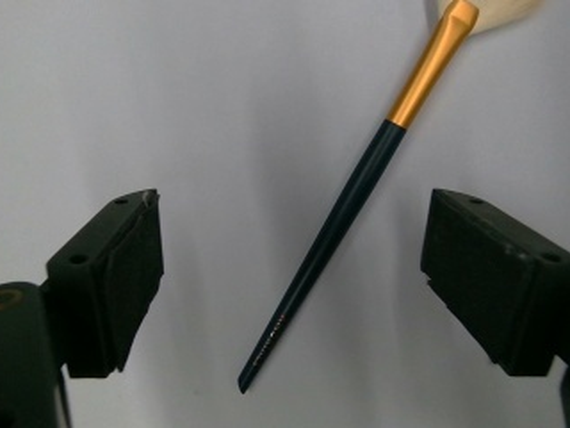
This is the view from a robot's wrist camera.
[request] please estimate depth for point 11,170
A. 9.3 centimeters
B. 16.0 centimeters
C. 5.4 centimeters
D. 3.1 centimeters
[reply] B
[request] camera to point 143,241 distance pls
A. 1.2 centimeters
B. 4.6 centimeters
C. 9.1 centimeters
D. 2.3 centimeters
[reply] C
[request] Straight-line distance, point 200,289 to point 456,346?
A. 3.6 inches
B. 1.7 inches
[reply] A
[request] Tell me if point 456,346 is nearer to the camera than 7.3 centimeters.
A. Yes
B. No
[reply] B
